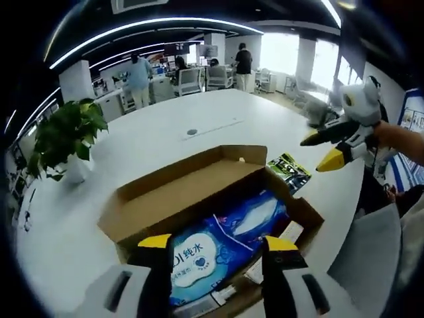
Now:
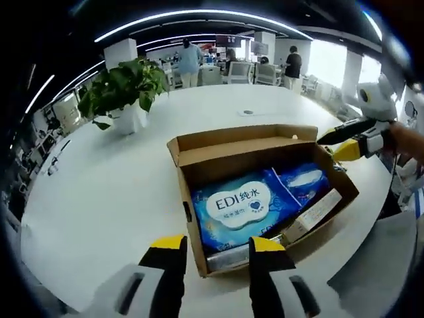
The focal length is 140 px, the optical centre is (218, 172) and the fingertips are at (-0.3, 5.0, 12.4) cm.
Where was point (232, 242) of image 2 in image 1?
[187, 298]
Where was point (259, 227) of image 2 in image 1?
[209, 282]
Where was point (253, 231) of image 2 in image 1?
[203, 287]
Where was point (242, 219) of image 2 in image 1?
[190, 277]
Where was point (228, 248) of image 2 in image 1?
[185, 303]
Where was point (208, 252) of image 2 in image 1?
[170, 307]
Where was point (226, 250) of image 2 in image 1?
[184, 305]
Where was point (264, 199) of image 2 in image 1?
[208, 253]
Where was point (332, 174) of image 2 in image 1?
[289, 203]
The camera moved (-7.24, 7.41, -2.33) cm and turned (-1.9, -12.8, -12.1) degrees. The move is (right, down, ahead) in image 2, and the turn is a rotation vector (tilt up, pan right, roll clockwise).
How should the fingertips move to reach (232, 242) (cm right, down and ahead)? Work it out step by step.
Match in image 1: (187, 298)
Lens distortion: too large to triangulate
Depth by eye ≈ 18.5 cm
Right of the camera ≈ 2.1 cm
Down from the camera ≈ 10.2 cm
Offset = (right, down, depth) − fingertips = (2.1, 10.2, 18.5) − (-0.3, 5.0, 12.4) = (2.4, 5.2, 6.1) cm
Is that point where the fingertips would close? no
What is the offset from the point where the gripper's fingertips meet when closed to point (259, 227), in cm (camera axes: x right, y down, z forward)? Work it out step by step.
Match in image 1: (209, 282)
Lens distortion: too large to triangulate
Depth by eye ≈ 19.4 cm
Right of the camera ≈ 6.2 cm
Down from the camera ≈ 8.3 cm
Offset = (right, down, depth) − fingertips = (6.2, 8.3, 19.4) − (-0.3, 5.0, 12.4) = (6.5, 3.3, 7.0) cm
Is that point where the fingertips would close? no
